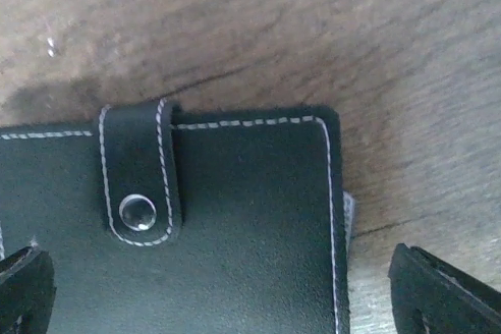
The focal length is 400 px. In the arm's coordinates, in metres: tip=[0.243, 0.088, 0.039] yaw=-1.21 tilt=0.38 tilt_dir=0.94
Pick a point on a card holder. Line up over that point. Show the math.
Card holder: pixel (198, 240)
Where the gripper would land: (230, 252)
Gap right in the picture ≈ -0.009 m
Gap up in the picture ≈ 0.002 m
Picture right, in the arm's axes = (cos(yaw), sin(yaw)) = (cos(-1.21), sin(-1.21)) = (0.353, -0.936)
Picture up, in the arm's axes = (-sin(yaw), cos(yaw)) = (0.936, 0.353)
Move = gap right × picture right + gap up × picture up = -0.009 × (0.353, -0.936) + 0.002 × (0.936, 0.353) = (-0.001, 0.009) m
Target = tip + move = (0.243, 0.088) + (-0.001, 0.009) = (0.242, 0.097) m
Length of the move = √((-0.001)² + 0.009²) = 0.009 m
Already lined up (within 0.02 m)? 0.009 < 0.02, so yes
